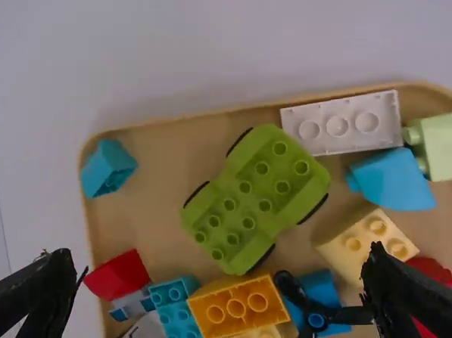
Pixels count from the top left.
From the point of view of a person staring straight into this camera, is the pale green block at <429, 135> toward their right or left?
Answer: Left.
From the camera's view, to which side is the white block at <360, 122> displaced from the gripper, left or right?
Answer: Right.
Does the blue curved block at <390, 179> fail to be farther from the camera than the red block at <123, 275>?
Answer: Yes.
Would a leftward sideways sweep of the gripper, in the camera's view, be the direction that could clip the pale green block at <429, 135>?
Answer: No.
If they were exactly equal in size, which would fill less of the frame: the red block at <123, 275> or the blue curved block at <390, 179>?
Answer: The red block.
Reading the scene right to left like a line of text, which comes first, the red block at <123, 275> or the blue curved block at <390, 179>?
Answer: The blue curved block.
